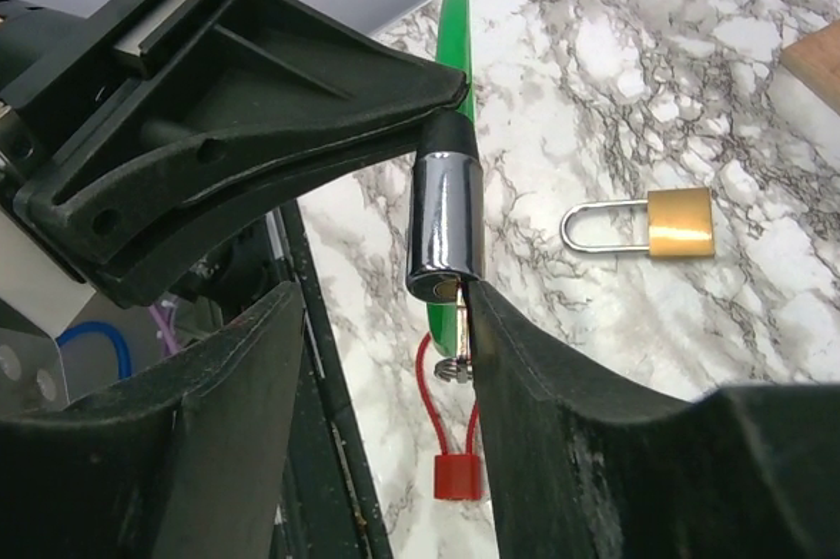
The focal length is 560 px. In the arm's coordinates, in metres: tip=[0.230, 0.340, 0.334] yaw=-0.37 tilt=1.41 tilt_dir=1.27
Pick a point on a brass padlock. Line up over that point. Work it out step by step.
Brass padlock: pixel (680, 230)
Going straight down, the gripper lands at: (565, 447)
Gap right in the picture ~ 0.112 m
Gap up in the picture ~ 0.145 m
Picture right, in the arm's axes = (cos(yaw), sin(yaw)) = (cos(-0.37), sin(-0.37)) = (0.932, -0.362)
Picture up, in the arm's axes = (-sin(yaw), cos(yaw)) = (0.362, 0.932)
Move = gap right * picture right + gap up * picture up = 0.112 * (0.932, -0.362) + 0.145 * (0.362, 0.932) = (0.157, 0.095) m
New position = tip + move = (0.230, 0.340) + (0.157, 0.095) = (0.387, 0.435) m
Length of the move = sqrt(0.157**2 + 0.095**2) = 0.184 m
Already lined up (within 0.02 m)? 0.184 >= 0.02, so no
